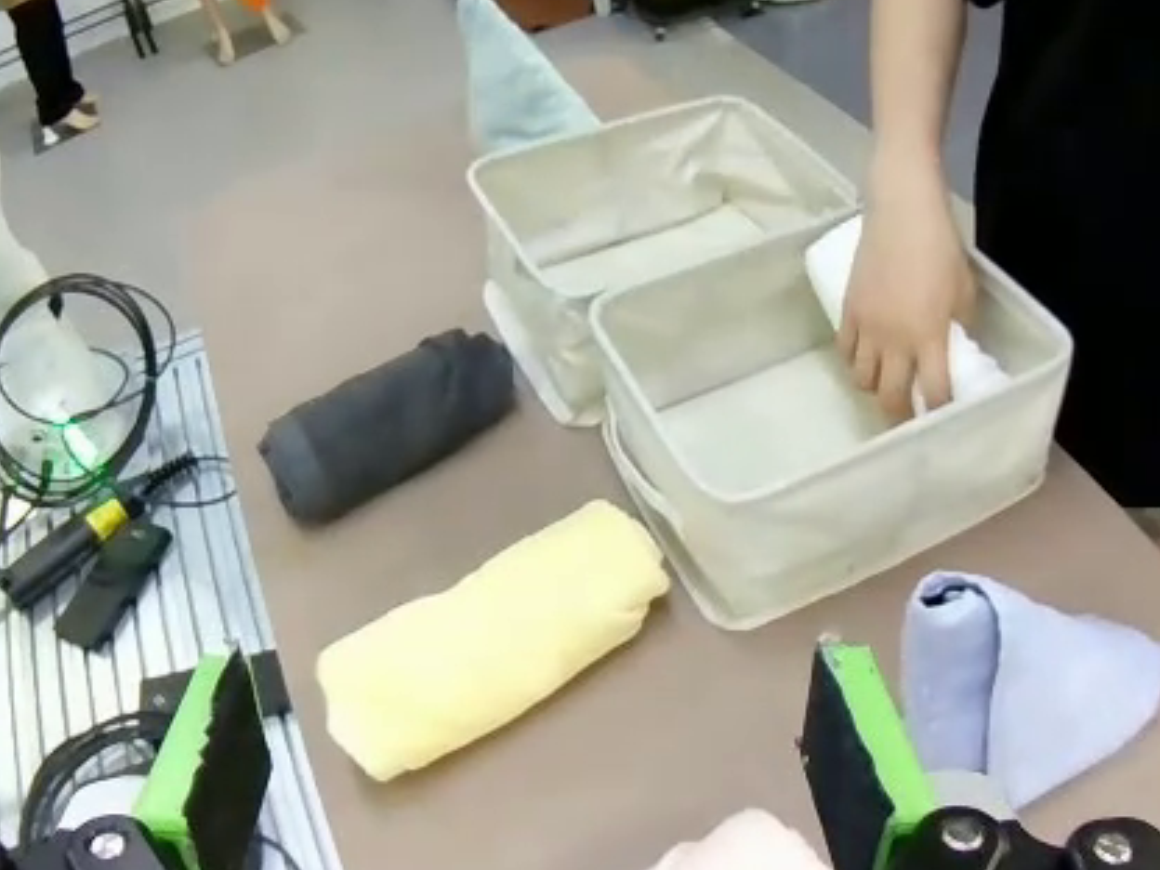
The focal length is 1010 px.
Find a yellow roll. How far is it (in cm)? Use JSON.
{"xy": [461, 659], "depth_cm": 60.1}
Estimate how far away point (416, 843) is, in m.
0.579
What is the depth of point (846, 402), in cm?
78.4
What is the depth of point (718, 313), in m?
0.768
